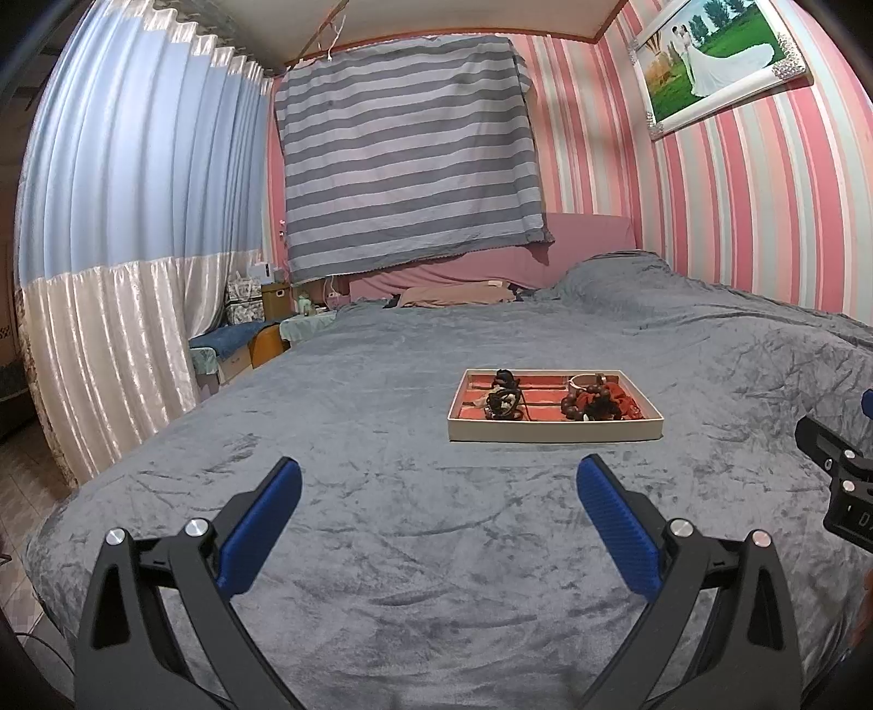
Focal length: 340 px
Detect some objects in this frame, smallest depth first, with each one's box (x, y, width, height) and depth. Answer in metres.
- brown storage box: [448, 369, 215, 74]; 0.480 m
- blue folded cloth: [189, 320, 91, 40]; 1.670 m
- gray striped curtain: [276, 36, 274, 247]; 1.900 m
- brown pillow: [398, 281, 117, 27]; 1.962 m
- pink headboard: [348, 213, 289, 87]; 2.017 m
- brown storage box: [261, 282, 33, 39]; 2.212 m

